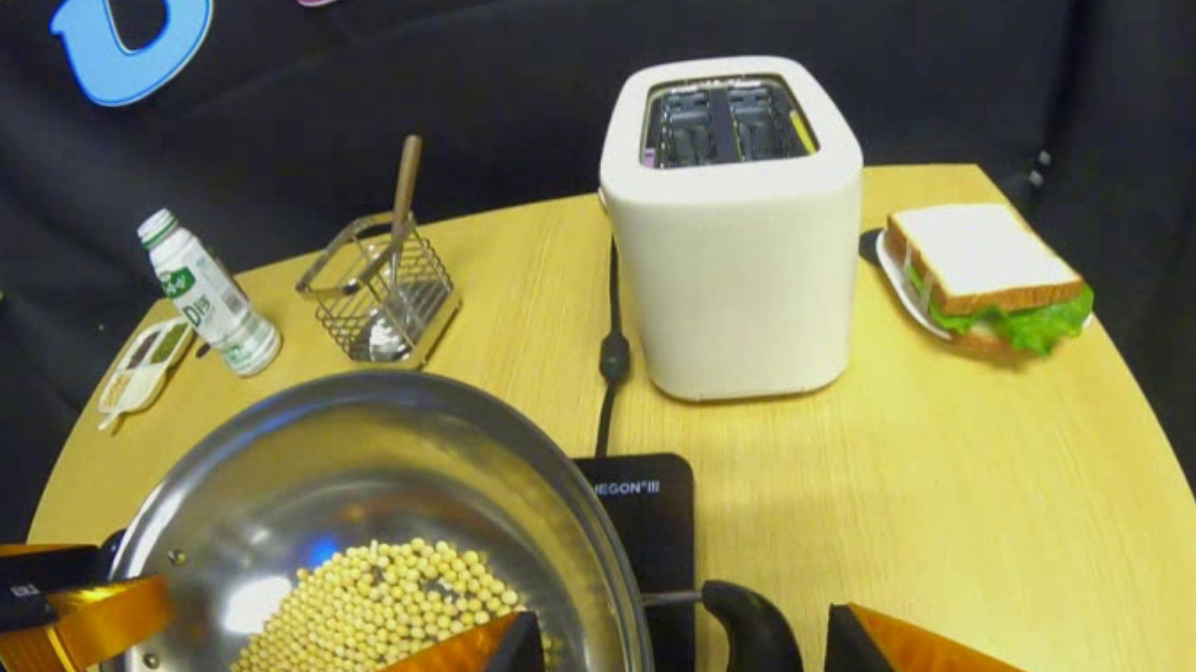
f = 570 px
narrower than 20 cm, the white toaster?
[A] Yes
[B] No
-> A
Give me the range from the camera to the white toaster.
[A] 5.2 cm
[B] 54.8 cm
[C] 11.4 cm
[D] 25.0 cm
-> D
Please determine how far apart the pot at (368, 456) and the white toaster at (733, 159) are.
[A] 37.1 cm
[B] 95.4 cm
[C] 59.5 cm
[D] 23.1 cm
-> D
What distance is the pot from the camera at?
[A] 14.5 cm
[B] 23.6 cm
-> B
